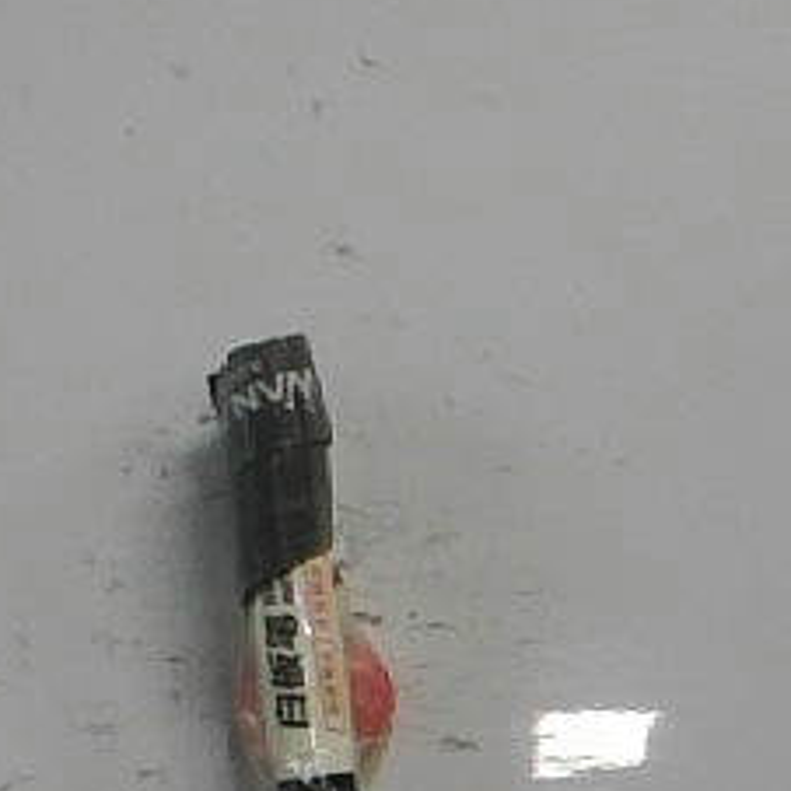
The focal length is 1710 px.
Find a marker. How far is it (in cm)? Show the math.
Position in the image: (267, 400)
Edge pixels: (254, 666), (348, 653)
Size in the image = sqrt((348 - 254)**2 + (666 - 653)**2) = 95 px
Real size ~ 1.7 cm
Distance from the camera = focal length * real size / size in the image = 1710 * 1.7 / 95 = 30.6 cm
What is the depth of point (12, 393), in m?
0.34
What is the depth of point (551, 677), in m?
0.33
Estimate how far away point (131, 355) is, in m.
0.34
